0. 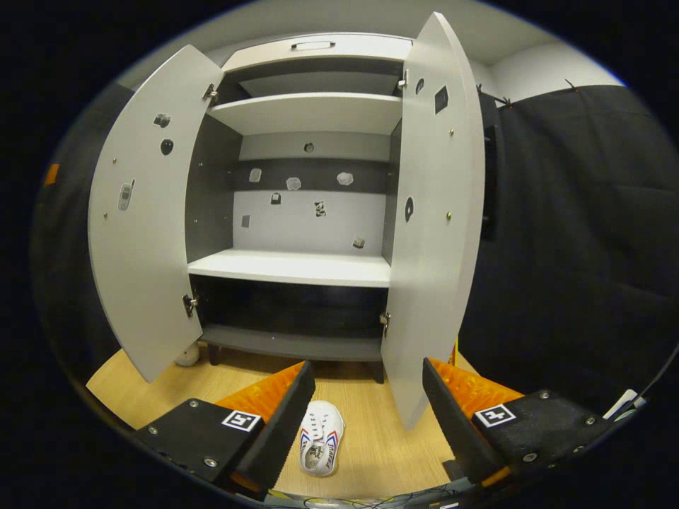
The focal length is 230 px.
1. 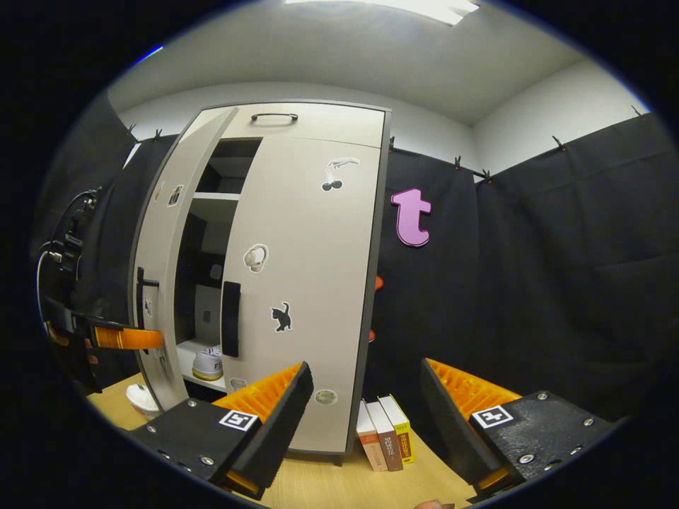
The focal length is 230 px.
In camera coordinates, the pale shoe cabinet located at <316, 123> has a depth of 33.2 cm.
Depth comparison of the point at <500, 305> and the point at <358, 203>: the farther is the point at <500, 305>.
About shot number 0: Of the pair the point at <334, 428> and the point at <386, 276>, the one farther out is the point at <386, 276>.
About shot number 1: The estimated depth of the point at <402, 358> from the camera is 76.8 cm.
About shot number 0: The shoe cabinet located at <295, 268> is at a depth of 52.3 cm.
